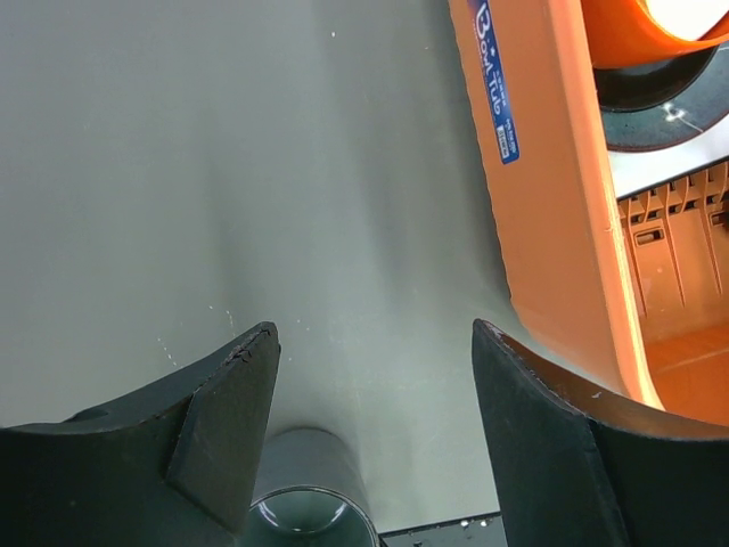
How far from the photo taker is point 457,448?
347 mm

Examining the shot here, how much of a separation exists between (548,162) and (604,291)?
0.07 meters

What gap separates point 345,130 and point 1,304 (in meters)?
0.26

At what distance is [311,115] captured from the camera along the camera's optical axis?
12.33 inches

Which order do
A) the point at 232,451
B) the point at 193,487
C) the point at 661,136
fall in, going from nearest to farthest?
1. the point at 193,487
2. the point at 232,451
3. the point at 661,136

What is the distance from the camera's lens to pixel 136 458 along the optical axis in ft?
0.21

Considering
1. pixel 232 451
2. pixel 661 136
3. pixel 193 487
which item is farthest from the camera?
pixel 661 136

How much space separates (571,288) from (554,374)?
126mm

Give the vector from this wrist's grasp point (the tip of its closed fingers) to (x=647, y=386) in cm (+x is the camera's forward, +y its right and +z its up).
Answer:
(2.6, 11.0, -2.6)

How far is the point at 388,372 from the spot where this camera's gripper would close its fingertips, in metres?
0.19

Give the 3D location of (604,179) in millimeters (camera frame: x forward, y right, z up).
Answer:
(168, 89, 36)

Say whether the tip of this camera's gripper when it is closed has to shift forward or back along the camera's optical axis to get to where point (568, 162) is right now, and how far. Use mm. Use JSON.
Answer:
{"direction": "forward", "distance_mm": 32}

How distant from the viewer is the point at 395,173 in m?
0.32

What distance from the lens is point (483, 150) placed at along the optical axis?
0.30 metres

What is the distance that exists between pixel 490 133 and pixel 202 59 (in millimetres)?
200

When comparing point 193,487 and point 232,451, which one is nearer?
point 193,487

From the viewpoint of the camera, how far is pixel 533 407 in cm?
9.1

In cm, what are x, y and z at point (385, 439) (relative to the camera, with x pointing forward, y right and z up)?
(34.0, 1.2, -12.6)

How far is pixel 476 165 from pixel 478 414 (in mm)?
191

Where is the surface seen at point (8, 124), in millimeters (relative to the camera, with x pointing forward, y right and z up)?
(290, -238, 98)

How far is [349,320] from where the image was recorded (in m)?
0.33

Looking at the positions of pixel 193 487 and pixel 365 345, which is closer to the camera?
pixel 193 487

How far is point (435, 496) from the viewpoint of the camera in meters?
0.35

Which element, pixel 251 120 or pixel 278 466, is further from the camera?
pixel 251 120

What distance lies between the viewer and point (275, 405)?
1.073 ft

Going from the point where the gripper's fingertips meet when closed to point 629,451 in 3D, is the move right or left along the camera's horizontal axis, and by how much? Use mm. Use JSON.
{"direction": "right", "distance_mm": 32}

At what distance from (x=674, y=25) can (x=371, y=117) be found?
0.593ft
